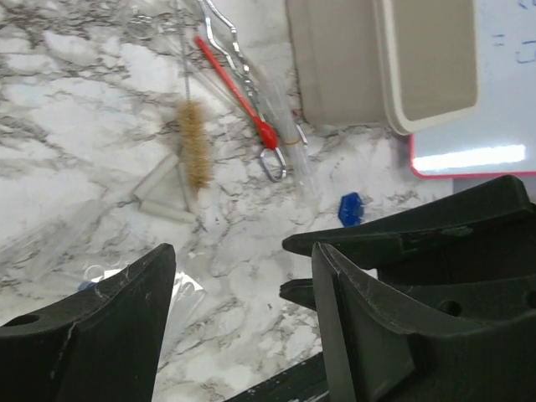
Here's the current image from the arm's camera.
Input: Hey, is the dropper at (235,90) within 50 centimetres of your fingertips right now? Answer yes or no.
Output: yes
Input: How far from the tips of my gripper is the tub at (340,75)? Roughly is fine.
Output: about 12 inches
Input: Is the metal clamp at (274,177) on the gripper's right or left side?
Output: right
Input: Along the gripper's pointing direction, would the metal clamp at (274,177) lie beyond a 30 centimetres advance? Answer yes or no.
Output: no
